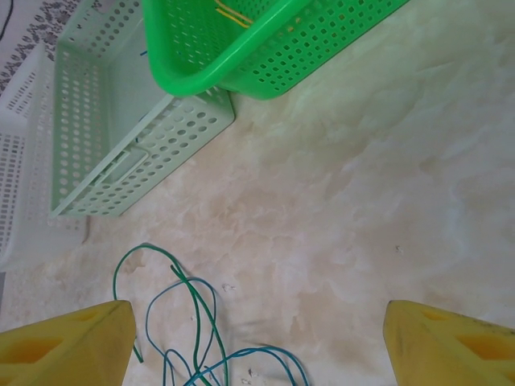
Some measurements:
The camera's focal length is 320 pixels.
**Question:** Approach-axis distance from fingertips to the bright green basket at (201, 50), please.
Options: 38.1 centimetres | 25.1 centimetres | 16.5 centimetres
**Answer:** 25.1 centimetres

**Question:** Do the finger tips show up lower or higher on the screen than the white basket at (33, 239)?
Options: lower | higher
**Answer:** lower

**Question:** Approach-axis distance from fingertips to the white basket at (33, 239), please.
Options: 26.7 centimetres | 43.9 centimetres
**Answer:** 26.7 centimetres

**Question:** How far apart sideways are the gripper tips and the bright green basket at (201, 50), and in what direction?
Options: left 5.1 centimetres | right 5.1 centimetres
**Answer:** left 5.1 centimetres

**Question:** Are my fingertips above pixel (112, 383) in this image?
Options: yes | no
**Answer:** yes

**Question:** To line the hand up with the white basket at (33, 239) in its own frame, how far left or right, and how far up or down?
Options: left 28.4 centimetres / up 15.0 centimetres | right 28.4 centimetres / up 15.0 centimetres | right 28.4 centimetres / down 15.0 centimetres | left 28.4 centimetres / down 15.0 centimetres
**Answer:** left 28.4 centimetres / down 15.0 centimetres

